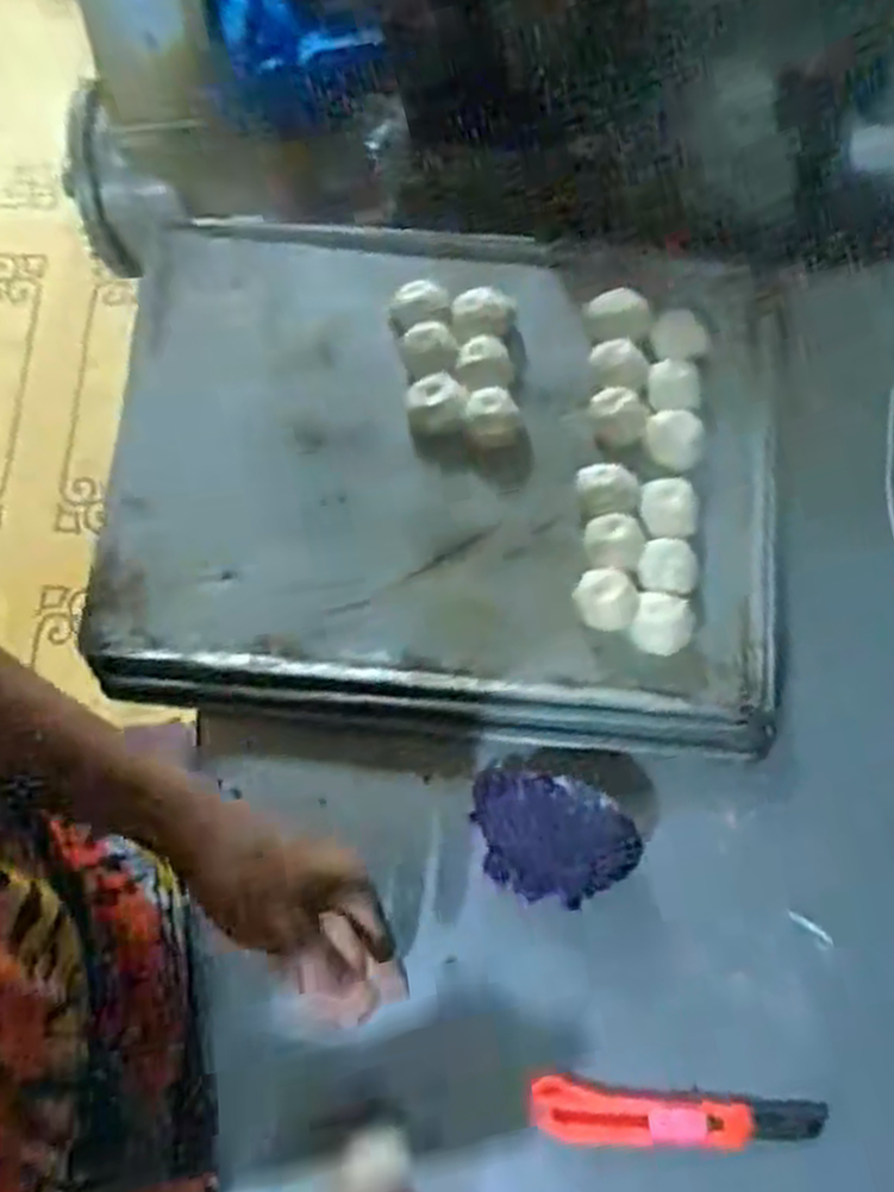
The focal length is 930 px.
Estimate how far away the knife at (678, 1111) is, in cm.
56.8
